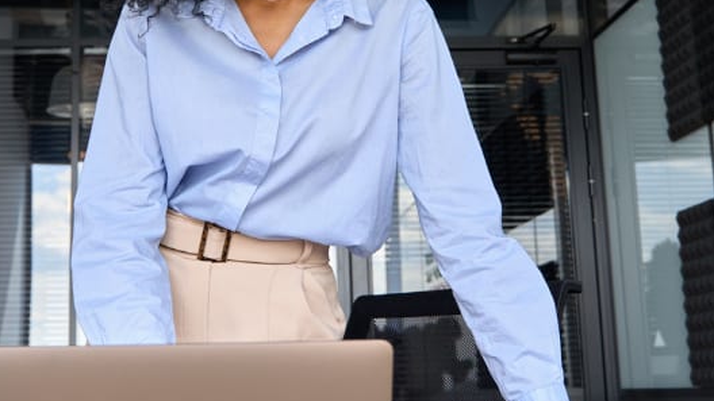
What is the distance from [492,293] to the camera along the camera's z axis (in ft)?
4.69

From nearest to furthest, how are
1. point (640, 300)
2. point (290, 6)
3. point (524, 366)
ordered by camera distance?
1. point (524, 366)
2. point (290, 6)
3. point (640, 300)

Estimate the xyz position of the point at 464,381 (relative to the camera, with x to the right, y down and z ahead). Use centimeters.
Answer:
(18, 30, 215)

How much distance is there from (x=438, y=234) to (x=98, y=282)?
0.40m

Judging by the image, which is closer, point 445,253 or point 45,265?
point 445,253

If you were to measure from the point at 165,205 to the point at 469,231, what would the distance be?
15.5 inches

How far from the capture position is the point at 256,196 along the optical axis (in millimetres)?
1573

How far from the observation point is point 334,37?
5.10 feet

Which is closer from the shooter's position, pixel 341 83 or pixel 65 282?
pixel 341 83

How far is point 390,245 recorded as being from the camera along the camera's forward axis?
5356 millimetres

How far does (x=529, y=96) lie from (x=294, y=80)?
3.98 meters

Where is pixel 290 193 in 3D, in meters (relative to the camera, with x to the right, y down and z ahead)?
(-0.08, -0.01, 1.58)

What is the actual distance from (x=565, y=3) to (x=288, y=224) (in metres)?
4.18

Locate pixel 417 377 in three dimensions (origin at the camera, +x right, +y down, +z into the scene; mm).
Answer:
(97, 291, 2146)

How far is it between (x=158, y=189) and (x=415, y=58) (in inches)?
14.2

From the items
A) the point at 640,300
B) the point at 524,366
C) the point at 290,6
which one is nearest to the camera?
the point at 524,366

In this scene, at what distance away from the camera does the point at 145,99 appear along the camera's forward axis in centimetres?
157

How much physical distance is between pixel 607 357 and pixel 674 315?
0.71 m

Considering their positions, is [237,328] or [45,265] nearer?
[237,328]

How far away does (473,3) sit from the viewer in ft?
18.0

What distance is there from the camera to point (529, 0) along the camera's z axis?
550 cm

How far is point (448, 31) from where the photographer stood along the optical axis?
17.9ft

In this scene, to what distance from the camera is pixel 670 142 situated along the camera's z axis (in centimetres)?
468
